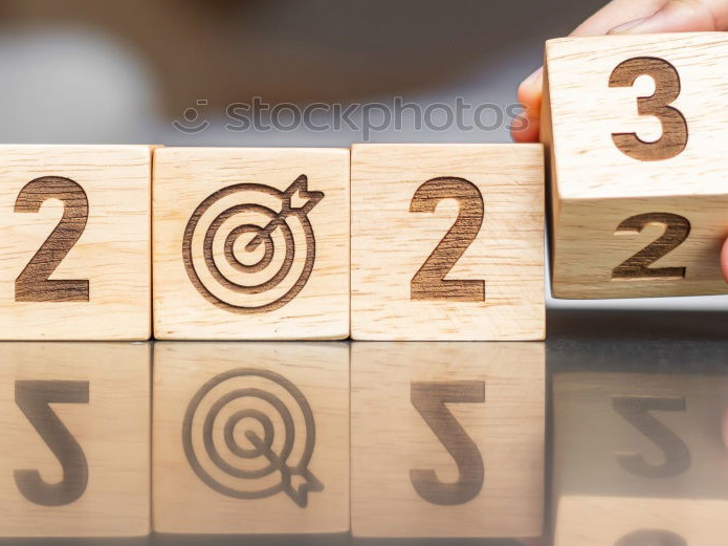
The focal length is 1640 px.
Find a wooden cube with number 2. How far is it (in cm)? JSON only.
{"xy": [645, 162], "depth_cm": 32.0}
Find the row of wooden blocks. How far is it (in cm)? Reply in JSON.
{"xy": [369, 216], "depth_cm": 33.2}
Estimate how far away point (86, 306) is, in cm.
33.2
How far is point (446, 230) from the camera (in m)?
0.332
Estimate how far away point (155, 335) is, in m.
0.333
